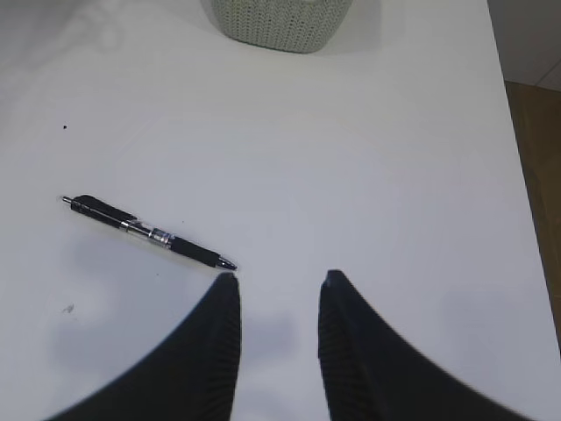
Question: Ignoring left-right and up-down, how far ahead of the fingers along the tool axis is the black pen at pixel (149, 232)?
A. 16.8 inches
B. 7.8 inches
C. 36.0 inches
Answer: B

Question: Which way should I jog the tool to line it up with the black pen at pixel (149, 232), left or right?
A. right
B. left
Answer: B

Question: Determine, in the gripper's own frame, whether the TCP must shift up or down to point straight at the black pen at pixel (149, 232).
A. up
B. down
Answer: B

